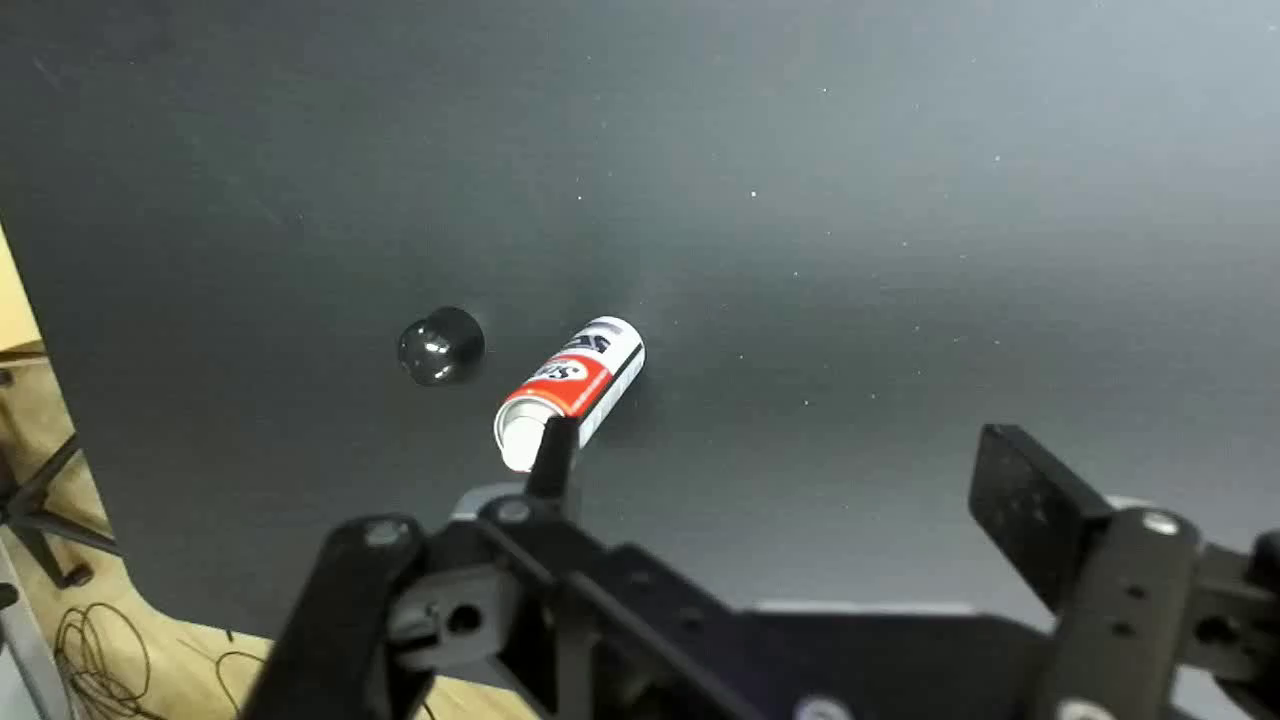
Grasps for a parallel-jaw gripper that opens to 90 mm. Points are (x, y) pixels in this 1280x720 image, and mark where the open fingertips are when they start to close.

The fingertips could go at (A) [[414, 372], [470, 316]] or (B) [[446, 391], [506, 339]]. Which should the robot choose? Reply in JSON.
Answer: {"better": "A", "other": "slips"}

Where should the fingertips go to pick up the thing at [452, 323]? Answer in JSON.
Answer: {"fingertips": [[430, 305], [451, 386]]}

